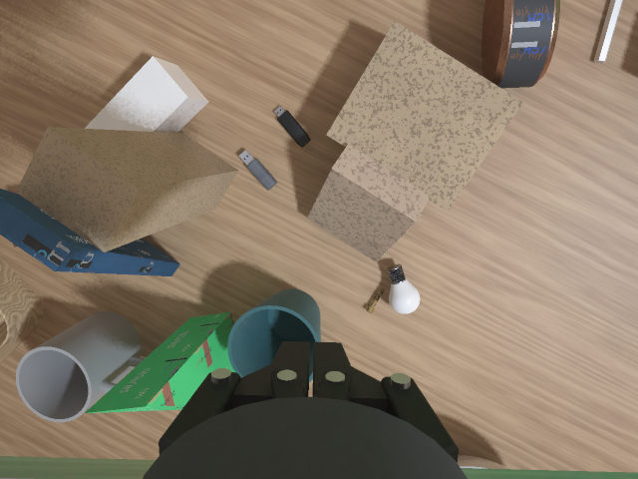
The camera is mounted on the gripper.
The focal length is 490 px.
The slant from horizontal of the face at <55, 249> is 19 deg.
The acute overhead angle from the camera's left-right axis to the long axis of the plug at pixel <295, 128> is 49 deg.
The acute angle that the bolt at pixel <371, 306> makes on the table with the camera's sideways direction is 61 deg.
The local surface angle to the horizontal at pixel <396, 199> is 40 deg.
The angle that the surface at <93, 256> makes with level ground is 90 deg.
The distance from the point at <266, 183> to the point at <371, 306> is 14.8 cm.
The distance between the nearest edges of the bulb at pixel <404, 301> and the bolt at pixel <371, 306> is 0.6 cm.
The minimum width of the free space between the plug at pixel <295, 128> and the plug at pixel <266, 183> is 3.6 cm.
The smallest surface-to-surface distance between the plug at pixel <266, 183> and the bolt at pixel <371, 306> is 13.4 cm.
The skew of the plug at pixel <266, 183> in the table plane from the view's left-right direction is 48 deg.
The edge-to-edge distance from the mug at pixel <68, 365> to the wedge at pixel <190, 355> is 2.6 cm.
